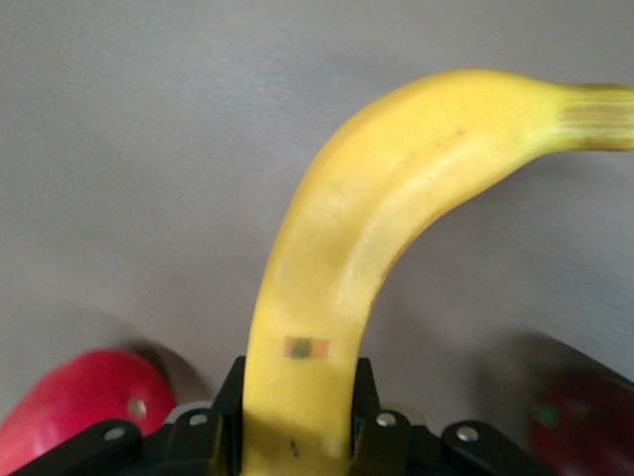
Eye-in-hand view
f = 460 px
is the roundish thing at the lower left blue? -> no, it's red
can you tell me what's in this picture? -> a yellow banana stands between black gripper jaws over a plain grey surface, with a bright red object at the lower left and a dark red one at the lower right.
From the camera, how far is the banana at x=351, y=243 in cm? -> About 11.9 cm.
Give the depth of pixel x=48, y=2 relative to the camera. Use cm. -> About 23.5 cm.
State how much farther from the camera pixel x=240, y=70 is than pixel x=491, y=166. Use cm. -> About 10.2 cm.
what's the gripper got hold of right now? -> a yellow banana
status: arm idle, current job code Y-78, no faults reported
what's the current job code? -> the current job code is Y-78.
